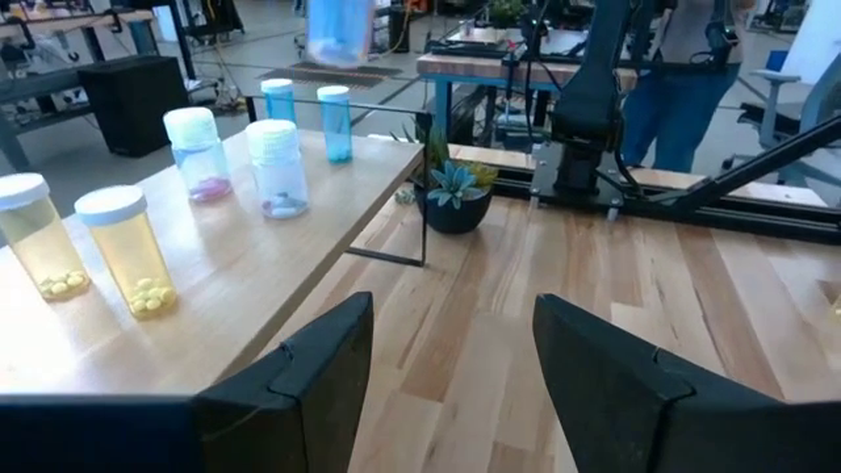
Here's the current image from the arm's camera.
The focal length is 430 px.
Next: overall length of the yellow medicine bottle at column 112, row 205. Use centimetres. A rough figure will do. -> 7
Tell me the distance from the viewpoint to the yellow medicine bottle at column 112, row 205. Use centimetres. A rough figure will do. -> 19
